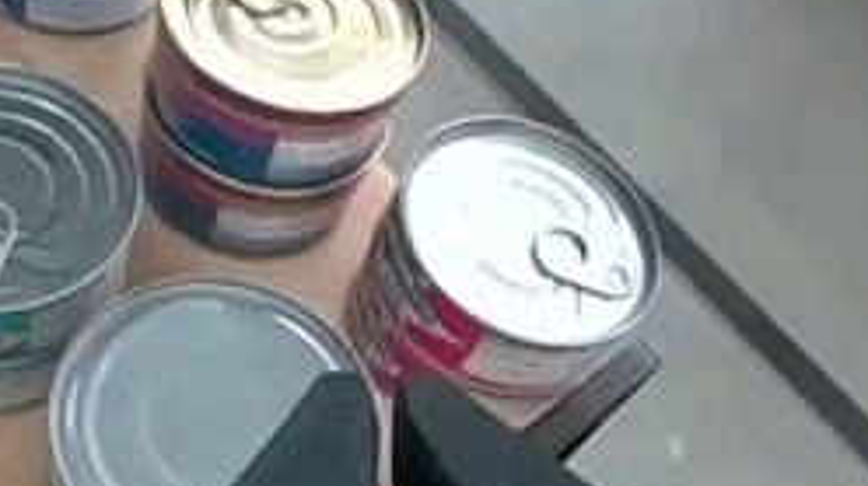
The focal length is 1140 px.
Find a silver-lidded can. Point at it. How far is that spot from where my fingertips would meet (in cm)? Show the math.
Where the fingertips would meet: at (410, 436), depth ≈ 10.9 cm
Silver-lidded can: at (505, 281), depth ≈ 33.8 cm
Ahead = object depth - fingertip depth = 33.8 - 10.9 = 22.9 cm
Right of the fingertips ≈ 5.0 cm
Down from the fingertips ≈ -0.7 cm
Distance = √(ahead² + right² + down²) = √(22.9² + 5.0² + (-0.7)²) = 23.4 cm
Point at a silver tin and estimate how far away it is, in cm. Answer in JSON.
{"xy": [197, 365], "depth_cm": 29.8}
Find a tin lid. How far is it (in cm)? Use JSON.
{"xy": [288, 5], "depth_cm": 35.9}
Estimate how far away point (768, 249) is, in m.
1.841
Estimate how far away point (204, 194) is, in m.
0.373
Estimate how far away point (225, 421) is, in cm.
29.0
